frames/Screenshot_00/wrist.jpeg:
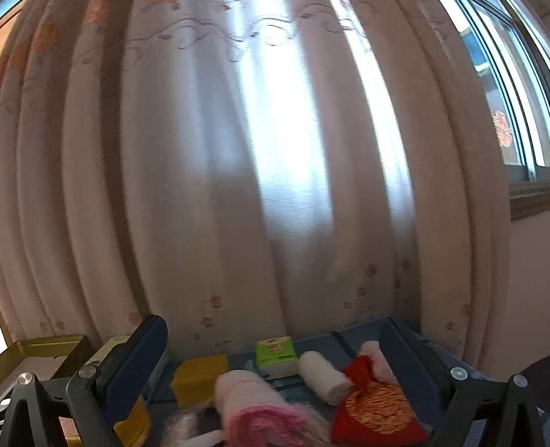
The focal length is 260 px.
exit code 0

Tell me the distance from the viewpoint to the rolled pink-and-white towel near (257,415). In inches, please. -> 5.2
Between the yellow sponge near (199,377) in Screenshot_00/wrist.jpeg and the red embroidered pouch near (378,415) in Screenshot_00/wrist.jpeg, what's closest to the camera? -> red embroidered pouch
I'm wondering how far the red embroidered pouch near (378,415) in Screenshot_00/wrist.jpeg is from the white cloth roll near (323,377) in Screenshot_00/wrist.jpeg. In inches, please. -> 3.3
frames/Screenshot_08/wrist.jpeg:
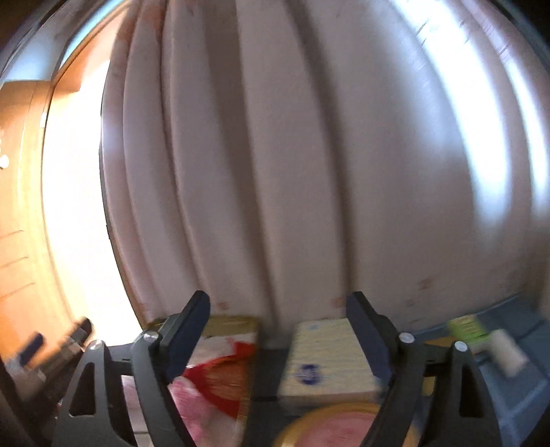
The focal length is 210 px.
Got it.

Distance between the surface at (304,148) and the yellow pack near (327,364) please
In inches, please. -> 8.8
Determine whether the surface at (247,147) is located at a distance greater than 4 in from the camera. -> yes
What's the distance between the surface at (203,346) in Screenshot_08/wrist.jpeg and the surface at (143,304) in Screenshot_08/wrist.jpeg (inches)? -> 5.2
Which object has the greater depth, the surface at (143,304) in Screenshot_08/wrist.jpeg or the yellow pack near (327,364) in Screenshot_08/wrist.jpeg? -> surface at (143,304) in Screenshot_08/wrist.jpeg
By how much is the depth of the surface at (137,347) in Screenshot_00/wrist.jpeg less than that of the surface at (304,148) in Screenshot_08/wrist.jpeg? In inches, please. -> 5.3
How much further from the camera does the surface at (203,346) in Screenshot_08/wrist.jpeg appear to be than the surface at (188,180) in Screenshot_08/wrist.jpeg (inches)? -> 2.6
